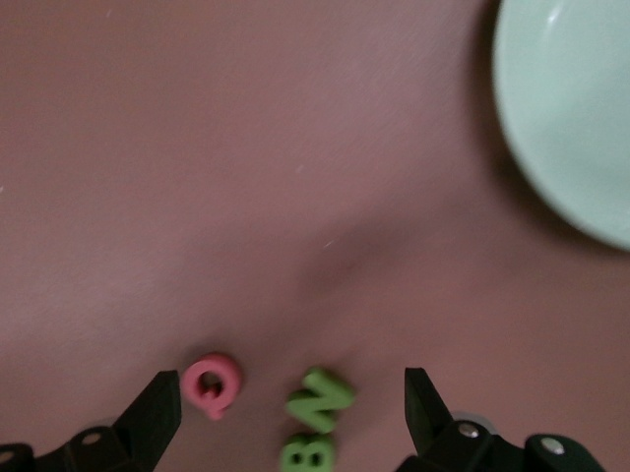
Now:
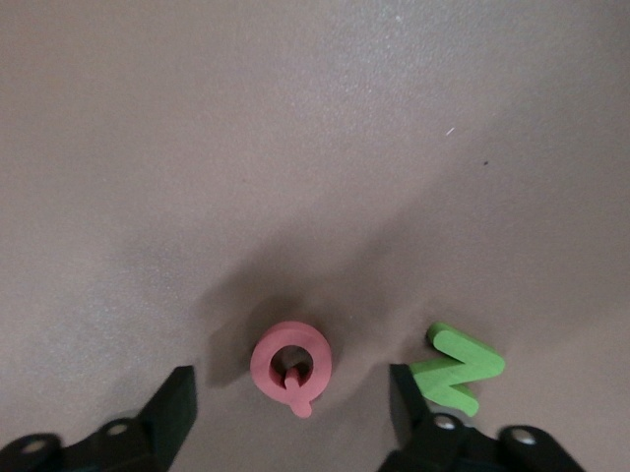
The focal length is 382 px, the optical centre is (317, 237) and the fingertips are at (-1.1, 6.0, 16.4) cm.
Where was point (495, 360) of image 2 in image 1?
[347, 396]
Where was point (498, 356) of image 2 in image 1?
[351, 393]
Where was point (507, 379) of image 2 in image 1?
[357, 409]
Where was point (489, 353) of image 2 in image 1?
[344, 391]
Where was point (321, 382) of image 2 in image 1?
[229, 397]
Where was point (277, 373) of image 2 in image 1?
[201, 387]
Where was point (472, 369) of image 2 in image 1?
[329, 401]
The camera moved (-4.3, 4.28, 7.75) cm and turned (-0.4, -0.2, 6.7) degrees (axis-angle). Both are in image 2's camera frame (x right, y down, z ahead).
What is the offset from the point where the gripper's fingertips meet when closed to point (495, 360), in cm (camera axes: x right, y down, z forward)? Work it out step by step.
In image 1: (347, 396)
Lens distortion: small
Without the rotation = (347, 396) rotated by (0.4, 0.2, -6.7) degrees = (366, 388)
Disparity in x = 366 - 495 = -129 px
Pixels from centre = 366 - 317 = 49 px
Depth = (focal length * move right - pixels from centre * move ahead) / disparity = (382 * (-4.3) - 49 * 7.75) / (-129) = (-1642.6 - 379.75) / (-129) = -2022.35 / (-129) = 15.7 cm
Right of the camera = (x - centre x) * depth / focal length = (495 - 317) * 15.7 / 382 = 7.3 cm
Down from the camera = (y - centre y) * depth / focal length = (360 - 237) * 15.7 / 382 = 5.1 cm
From the fingertips = (right, down, depth) - fingertips = (7.3, 5.1, 15.7) - (-1.1, 6.0, 16.4) = (8.4, -0.9, -0.7) cm
Is that point where the fingertips would close? no
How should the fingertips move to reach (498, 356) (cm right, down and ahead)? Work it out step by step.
In image 1: (351, 393)
Lens distortion: small
Without the rotation = (351, 393) rotated by (0.4, 0.2, -6.7) degrees = (370, 385)
Disparity in x = 370 - 498 = -128 px
Pixels from centre = 370 - 317 = 53 px
Depth = (focal length * move right - pixels from centre * move ahead) / disparity = (382 * (-4.3) - 53 * 7.75) / (-128) = (-1642.6 - 410.75) / (-128) = -2053.35 / (-128) = 16.0 cm
Right of the camera = (x - centre x) * depth / focal length = (498 - 317) * 16.0 / 382 = 7.6 cm
Down from the camera = (y - centre y) * depth / focal length = (356 - 237) * 16.0 / 382 = 5.0 cm
From the fingertips = (right, down, depth) - fingertips = (7.6, 5.0, 16.0) - (-1.1, 6.0, 16.4) = (8.7, -1.0, -0.4) cm
Is that point where the fingertips would close? no
